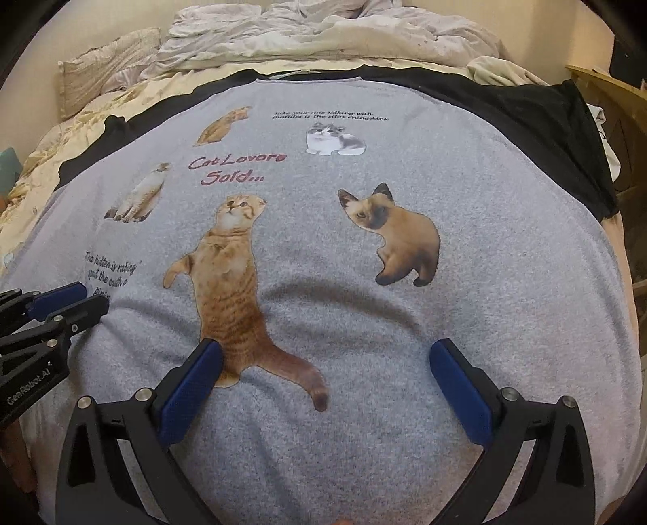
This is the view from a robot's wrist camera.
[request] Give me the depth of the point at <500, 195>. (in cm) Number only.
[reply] 14.6
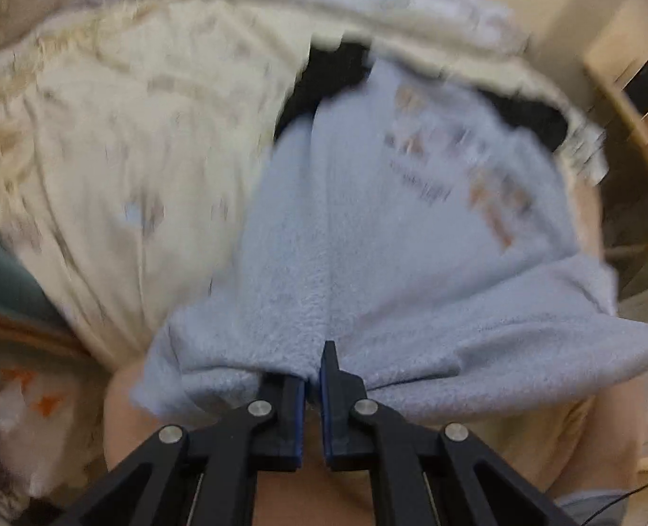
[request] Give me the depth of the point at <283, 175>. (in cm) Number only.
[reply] 22.0
